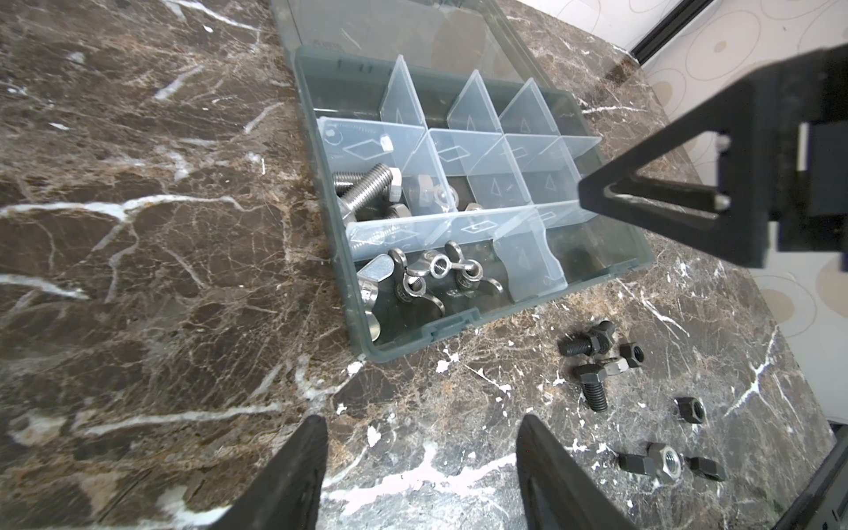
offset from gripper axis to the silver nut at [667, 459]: Right 9 inches, down 7 inches
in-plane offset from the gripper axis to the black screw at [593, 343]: Right 6 inches, down 4 inches
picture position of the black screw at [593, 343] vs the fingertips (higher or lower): Higher
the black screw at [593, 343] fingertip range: 9 inches
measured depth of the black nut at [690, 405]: 12 inches
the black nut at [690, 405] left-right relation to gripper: Right
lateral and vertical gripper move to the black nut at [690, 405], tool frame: Right 11 inches, down 7 inches
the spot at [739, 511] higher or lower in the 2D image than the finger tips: Lower
